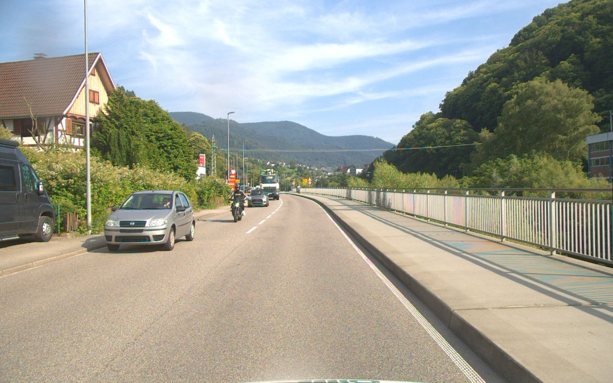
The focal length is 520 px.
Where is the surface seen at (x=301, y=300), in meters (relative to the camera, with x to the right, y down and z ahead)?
(-0.14, 1.46, 7.04)

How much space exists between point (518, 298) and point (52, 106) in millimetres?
37739

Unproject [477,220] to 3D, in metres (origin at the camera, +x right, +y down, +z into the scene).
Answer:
(4.47, 0.81, 13.89)

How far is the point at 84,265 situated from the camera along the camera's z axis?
10.5 meters

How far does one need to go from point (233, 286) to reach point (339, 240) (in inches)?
280

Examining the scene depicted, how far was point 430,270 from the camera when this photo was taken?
27.2ft

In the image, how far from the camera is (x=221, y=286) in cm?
807

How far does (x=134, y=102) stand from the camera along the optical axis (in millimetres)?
41989

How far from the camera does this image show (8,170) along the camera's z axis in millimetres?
12309

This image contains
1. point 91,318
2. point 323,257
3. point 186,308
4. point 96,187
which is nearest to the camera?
point 91,318

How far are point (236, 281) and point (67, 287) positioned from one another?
2.64 metres

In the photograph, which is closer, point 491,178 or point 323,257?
point 323,257

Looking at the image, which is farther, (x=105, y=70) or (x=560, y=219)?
(x=105, y=70)

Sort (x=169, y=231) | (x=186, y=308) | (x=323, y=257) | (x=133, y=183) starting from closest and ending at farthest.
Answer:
(x=186, y=308) < (x=323, y=257) < (x=169, y=231) < (x=133, y=183)

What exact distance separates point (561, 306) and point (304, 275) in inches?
176

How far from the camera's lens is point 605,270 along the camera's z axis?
7.78m

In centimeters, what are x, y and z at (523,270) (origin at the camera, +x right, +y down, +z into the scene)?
(329, 122, 802)

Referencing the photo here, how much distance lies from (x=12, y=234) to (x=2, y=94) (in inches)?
1270

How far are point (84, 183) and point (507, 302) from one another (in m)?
14.8

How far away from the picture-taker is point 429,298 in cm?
697

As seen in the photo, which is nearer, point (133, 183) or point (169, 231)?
point (169, 231)

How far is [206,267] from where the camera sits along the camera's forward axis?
10.0m

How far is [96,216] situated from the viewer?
1718 centimetres
